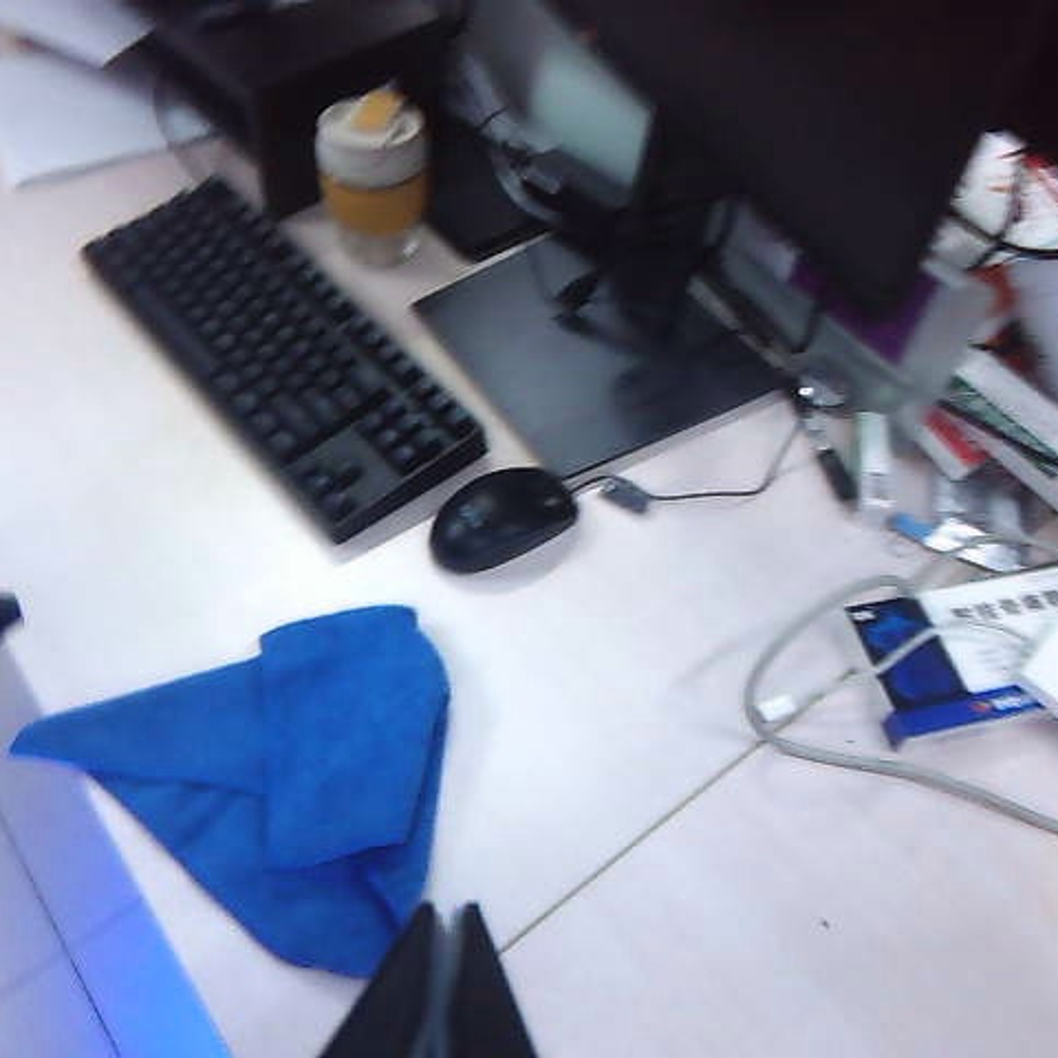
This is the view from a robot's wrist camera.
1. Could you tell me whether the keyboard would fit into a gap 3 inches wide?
Nope
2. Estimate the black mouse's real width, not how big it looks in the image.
2.4 inches
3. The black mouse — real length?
4.2 inches
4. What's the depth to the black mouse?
27.0 inches
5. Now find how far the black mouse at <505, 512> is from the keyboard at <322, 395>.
6.6 inches
